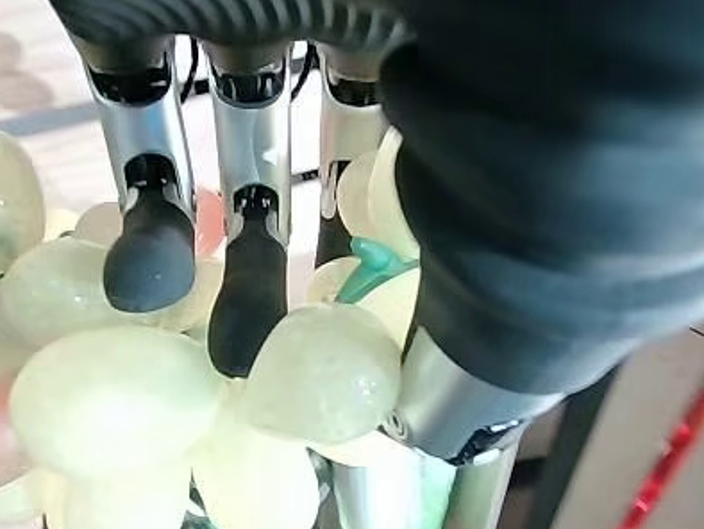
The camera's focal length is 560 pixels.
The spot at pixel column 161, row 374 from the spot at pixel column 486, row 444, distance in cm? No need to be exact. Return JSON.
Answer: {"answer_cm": 6}
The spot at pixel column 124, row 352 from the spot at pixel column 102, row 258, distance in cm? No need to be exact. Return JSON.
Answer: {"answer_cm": 2}
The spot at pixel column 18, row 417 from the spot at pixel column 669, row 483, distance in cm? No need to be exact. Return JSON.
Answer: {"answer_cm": 46}
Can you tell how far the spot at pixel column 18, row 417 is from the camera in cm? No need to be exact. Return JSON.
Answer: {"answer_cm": 10}
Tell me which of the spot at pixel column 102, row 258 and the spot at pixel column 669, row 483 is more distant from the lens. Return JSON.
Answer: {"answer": "spot at pixel column 669, row 483"}
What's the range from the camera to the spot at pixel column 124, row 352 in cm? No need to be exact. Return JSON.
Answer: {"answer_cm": 10}
